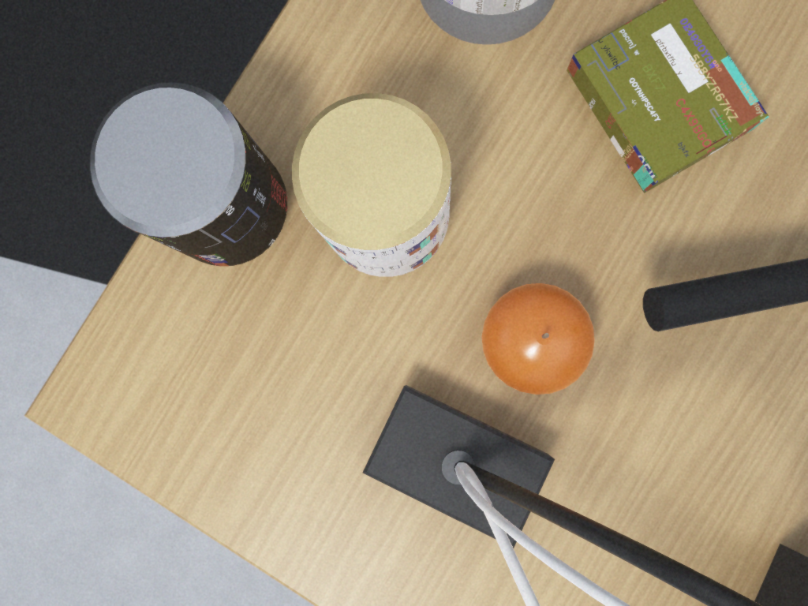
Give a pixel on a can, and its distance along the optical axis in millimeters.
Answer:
(375, 182), 361 millimeters

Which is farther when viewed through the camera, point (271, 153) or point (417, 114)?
point (271, 153)

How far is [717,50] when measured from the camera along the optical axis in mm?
444

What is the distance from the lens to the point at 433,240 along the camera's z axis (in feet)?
1.36

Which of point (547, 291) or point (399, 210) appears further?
point (547, 291)

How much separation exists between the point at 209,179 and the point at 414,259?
11.9 centimetres

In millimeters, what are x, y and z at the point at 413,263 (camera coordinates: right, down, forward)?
(5, -22, 436)

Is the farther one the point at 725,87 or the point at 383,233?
the point at 725,87

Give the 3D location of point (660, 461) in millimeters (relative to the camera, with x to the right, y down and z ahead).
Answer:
(146, 91, 451)

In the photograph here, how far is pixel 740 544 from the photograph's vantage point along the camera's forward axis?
0.45 m

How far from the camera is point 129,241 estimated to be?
1273mm

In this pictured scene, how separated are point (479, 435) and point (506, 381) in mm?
33

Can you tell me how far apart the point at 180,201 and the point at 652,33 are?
27.8 cm

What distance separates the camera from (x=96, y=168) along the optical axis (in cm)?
36.8

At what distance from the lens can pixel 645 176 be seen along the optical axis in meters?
0.45

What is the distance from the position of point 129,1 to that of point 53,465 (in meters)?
0.83

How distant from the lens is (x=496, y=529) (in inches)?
13.87

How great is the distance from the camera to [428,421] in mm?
426
